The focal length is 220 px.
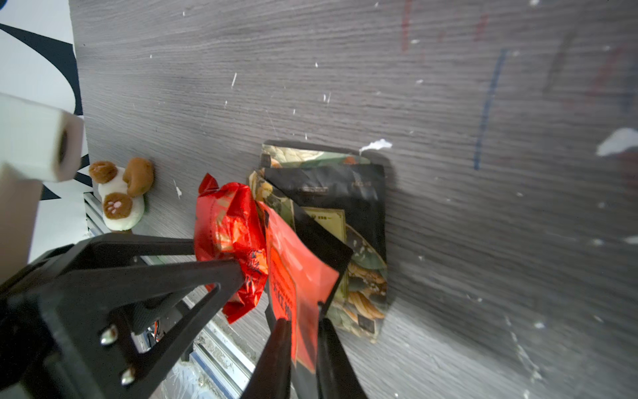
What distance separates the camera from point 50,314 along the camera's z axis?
3.28 inches

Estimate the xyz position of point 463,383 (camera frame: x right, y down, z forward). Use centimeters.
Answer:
(7.1, 7.9, 10.3)

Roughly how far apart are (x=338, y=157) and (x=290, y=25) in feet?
0.24

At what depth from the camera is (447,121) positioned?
0.09 meters

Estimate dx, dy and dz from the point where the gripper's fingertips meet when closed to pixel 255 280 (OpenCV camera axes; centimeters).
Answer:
(-3.4, -0.5, 4.1)

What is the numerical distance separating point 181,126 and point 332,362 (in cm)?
21.6

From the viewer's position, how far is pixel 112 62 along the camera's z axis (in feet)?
0.90

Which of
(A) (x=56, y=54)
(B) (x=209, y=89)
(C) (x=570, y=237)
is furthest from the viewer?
(A) (x=56, y=54)

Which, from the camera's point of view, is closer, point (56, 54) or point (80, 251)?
point (80, 251)

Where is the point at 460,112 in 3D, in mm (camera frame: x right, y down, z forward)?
(59, -32, 87)

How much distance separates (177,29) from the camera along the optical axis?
0.605 ft

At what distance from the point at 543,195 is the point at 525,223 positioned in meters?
0.01

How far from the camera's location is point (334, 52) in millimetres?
112

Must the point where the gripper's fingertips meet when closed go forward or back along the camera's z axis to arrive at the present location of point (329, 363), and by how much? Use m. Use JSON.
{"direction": "back", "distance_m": 0.026}

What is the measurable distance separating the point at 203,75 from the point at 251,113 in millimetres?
62

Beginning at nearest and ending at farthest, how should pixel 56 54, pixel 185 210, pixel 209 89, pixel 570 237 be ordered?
pixel 570 237, pixel 209 89, pixel 185 210, pixel 56 54

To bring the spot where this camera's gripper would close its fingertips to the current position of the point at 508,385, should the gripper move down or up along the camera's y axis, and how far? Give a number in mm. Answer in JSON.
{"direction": "down", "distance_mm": 21}

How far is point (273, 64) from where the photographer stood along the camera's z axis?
0.440ft

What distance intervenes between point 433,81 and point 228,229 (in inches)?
4.78

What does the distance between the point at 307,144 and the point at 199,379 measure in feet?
0.94

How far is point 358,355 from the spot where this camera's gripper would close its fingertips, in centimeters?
6.0

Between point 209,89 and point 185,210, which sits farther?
point 185,210

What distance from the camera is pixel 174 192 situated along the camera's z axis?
23.7 cm

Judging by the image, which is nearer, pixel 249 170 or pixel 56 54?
pixel 249 170

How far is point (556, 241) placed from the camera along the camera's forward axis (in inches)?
3.06

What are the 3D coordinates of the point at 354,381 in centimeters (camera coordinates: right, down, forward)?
(1.2, 4.7, 6.3)

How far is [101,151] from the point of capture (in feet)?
1.20
